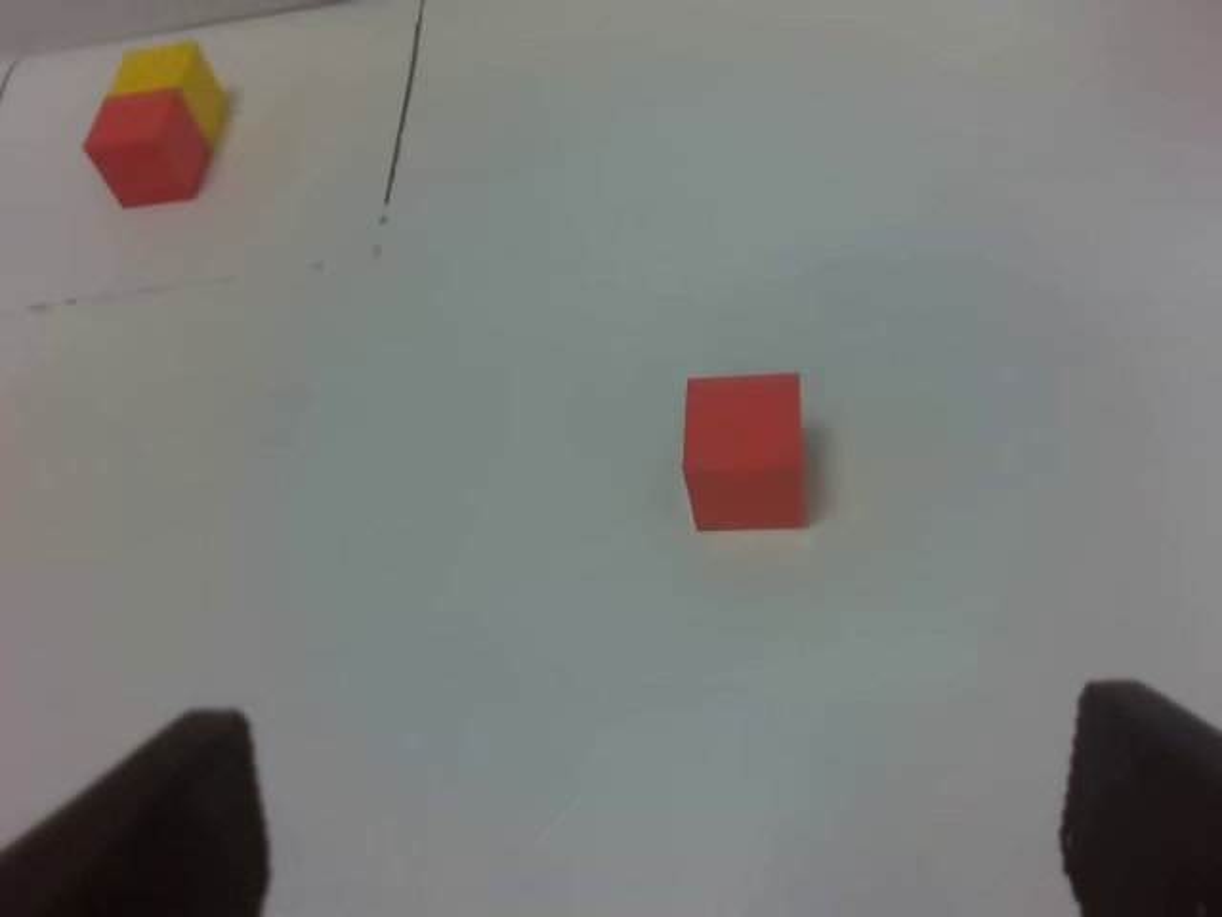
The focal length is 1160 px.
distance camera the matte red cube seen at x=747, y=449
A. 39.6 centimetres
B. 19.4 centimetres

A.

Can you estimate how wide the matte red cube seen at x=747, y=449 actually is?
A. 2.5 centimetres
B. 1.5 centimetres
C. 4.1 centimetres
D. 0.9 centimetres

C.

